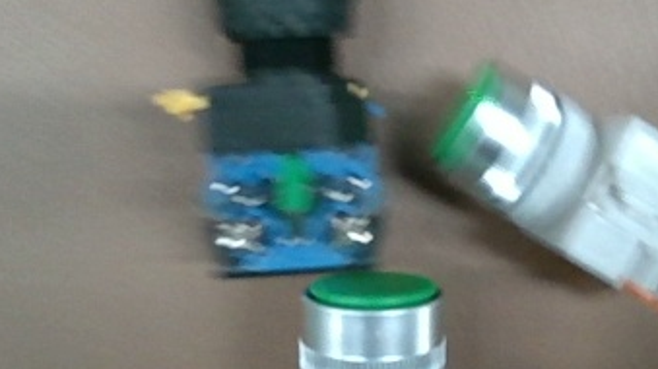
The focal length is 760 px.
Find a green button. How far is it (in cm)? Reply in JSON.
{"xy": [344, 290], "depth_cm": 13.4}
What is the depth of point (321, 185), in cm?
14.3
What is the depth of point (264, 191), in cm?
14.3
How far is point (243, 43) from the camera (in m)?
0.144
